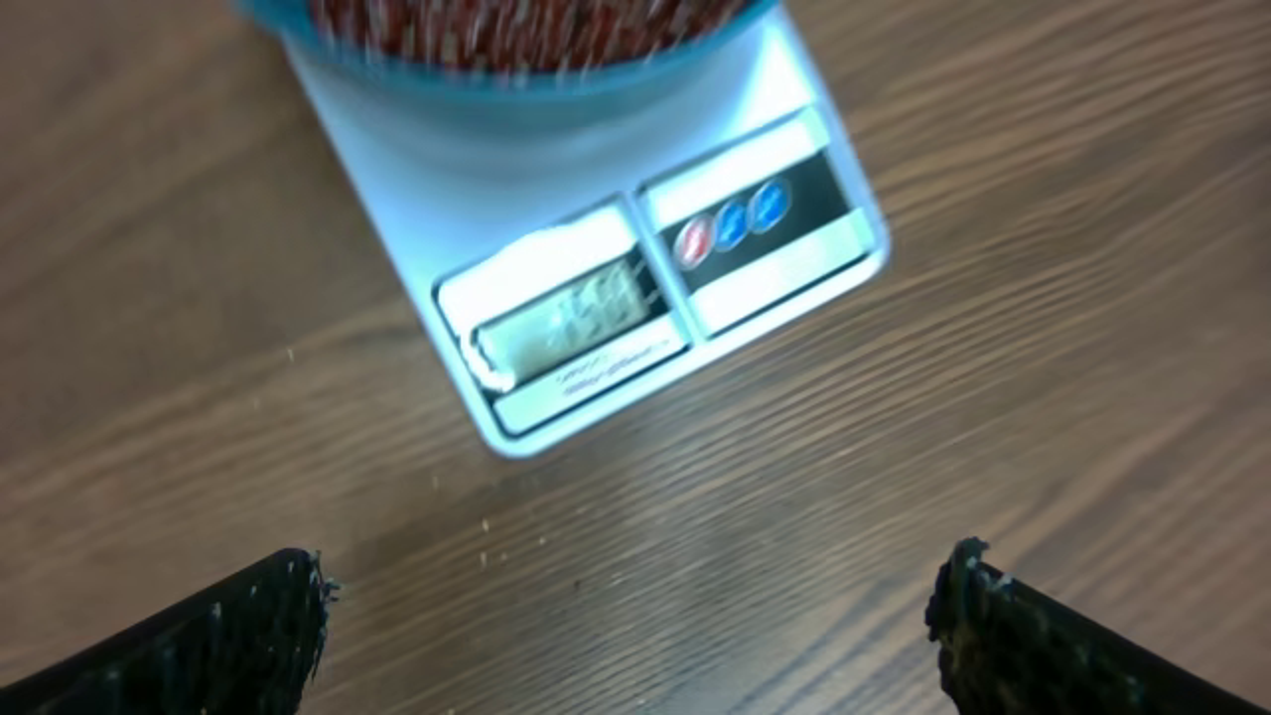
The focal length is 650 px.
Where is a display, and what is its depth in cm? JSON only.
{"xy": [531, 338], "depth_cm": 21.0}
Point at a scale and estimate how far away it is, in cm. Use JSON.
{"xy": [610, 241], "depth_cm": 21.3}
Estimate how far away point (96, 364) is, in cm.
21.3
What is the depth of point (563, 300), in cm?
21.1
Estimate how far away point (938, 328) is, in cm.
24.2
